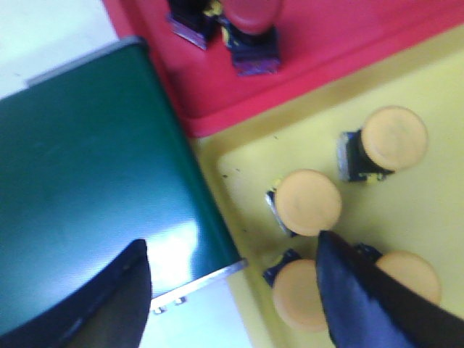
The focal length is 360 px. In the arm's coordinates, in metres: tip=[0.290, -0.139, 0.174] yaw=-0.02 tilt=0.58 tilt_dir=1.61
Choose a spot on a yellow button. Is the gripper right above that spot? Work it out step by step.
Yellow button: at (308, 199)
Going straight down, the gripper lands at: (245, 255)
Offset right in the picture: about 0.037 m
Offset up in the picture: about 0.031 m
Picture right, in the arm's axes = (cos(yaw), sin(yaw)) = (cos(-0.02), sin(-0.02)) = (1.000, -0.020)
Picture up, in the arm's axes = (-sin(yaw), cos(yaw)) = (0.020, 1.000)
Move = offset right * picture right + offset up * picture up = 0.037 * (1.000, -0.020) + 0.031 * (0.020, 1.000) = (0.038, 0.030) m
Goal = tip + move = (0.290, -0.139) + (0.038, 0.030) = (0.328, -0.109) m
Length of the move = sqrt(0.038^2 + 0.030^2) = 0.048 m
Lined up (within 0.02 m)? 0.048 >= 0.02, so no
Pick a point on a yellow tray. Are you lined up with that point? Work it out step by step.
Yellow tray: at (411, 212)
Going straight down, the gripper lands at: (245, 255)
Offset right in the picture: about 0.127 m
Offset up in the picture: about 0.029 m
Picture right, in the arm's axes = (cos(yaw), sin(yaw)) = (cos(-0.02), sin(-0.02)) = (1.000, -0.020)
Picture up, in the arm's axes = (-sin(yaw), cos(yaw)) = (0.020, 1.000)
Move = offset right * picture right + offset up * picture up = 0.127 * (1.000, -0.020) + 0.029 * (0.020, 1.000) = (0.128, 0.026) m
Goal = tip + move = (0.290, -0.139) + (0.128, 0.026) = (0.418, -0.113) m
Length of the move = sqrt(0.128^2 + 0.026^2) = 0.131 m
Lined up (within 0.02 m)? 0.131 >= 0.02, so no
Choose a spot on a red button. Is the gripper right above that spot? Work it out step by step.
Red button: at (254, 17)
Going straight down, the gripper lands at: (245, 255)
Offset right in the picture: about 0.011 m
Offset up in the picture: about 0.145 m
Picture right, in the arm's axes = (cos(yaw), sin(yaw)) = (cos(-0.02), sin(-0.02)) = (1.000, -0.020)
Picture up, in the arm's axes = (-sin(yaw), cos(yaw)) = (0.020, 1.000)
Move = offset right * picture right + offset up * picture up = 0.011 * (1.000, -0.020) + 0.145 * (0.020, 1.000) = (0.014, 0.145) m
Goal = tip + move = (0.290, -0.139) + (0.014, 0.145) = (0.304, 0.006) m
Length of the move = sqrt(0.014^2 + 0.145^2) = 0.146 m
Lined up (within 0.02 m)? 0.146 >= 0.02, so no
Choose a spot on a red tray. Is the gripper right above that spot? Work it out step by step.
Red tray: at (330, 38)
Going straight down, the gripper lands at: (245, 255)
Offset right in the picture: about 0.076 m
Offset up in the picture: about 0.174 m
Picture right, in the arm's axes = (cos(yaw), sin(yaw)) = (cos(-0.02), sin(-0.02)) = (1.000, -0.020)
Picture up, in the arm's axes = (-sin(yaw), cos(yaw)) = (0.020, 1.000)
Move = offset right * picture right + offset up * picture up = 0.076 * (1.000, -0.020) + 0.174 * (0.020, 1.000) = (0.079, 0.172) m
Goal = tip + move = (0.290, -0.139) + (0.079, 0.172) = (0.369, 0.033) m
Length of the move = sqrt(0.079^2 + 0.172^2) = 0.189 m
Lined up (within 0.02 m)? 0.189 >= 0.02, so no
